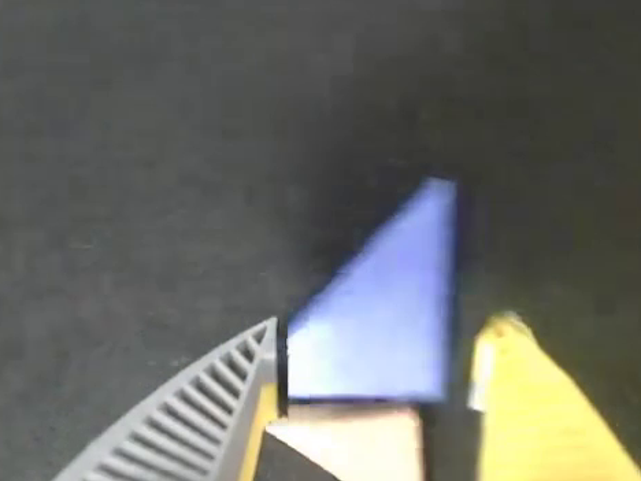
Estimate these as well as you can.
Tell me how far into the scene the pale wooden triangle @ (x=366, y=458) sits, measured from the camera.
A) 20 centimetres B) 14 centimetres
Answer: B
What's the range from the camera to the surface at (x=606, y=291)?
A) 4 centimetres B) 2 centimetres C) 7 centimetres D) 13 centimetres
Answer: D
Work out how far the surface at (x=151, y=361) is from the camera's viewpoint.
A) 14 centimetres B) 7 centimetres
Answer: A
